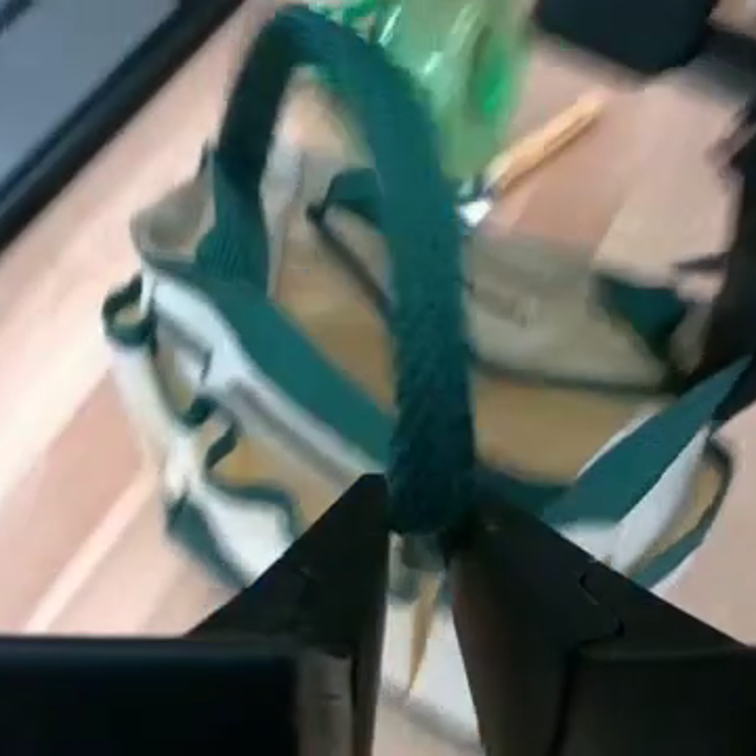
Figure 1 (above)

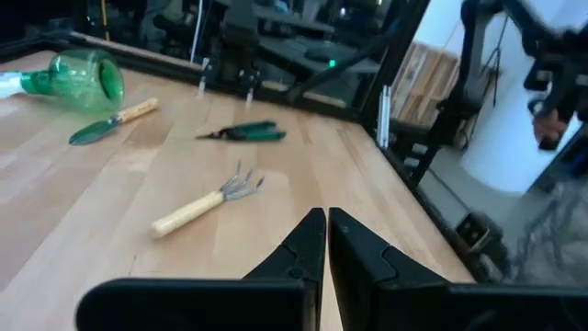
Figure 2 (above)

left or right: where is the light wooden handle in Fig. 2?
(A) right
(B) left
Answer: B
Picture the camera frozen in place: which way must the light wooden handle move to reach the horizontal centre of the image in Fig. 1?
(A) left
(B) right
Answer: A
